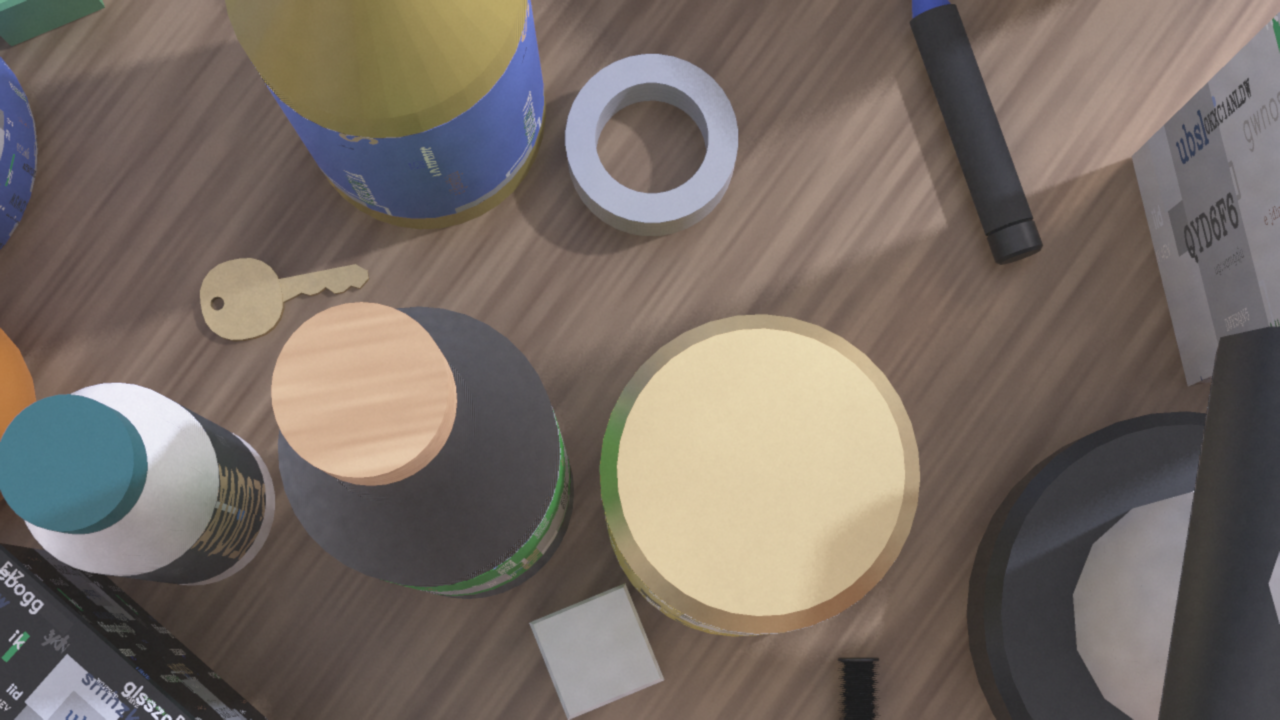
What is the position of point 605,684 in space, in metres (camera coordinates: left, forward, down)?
(0.009, 0.535, 0.086)

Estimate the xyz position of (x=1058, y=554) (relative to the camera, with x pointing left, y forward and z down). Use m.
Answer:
(-0.111, 0.534, 0.052)

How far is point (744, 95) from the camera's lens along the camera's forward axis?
587 millimetres

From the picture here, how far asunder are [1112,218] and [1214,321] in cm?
5.5

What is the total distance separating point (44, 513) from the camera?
43.7 cm

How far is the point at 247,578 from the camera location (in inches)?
22.30

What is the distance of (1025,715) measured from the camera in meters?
0.528

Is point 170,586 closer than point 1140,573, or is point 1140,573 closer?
point 1140,573

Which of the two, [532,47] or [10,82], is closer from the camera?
[532,47]

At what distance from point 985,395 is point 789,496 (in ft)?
0.436

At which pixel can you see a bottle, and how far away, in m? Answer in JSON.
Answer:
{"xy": [421, 449], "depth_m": 0.340}

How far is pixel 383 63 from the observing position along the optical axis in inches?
17.59

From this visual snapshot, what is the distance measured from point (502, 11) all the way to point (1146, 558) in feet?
0.639

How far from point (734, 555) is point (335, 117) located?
0.445 ft

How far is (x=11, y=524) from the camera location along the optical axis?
56.8 centimetres

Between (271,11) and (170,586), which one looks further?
(170,586)

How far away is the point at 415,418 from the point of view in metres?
0.341

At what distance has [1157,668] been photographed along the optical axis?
45.8 cm
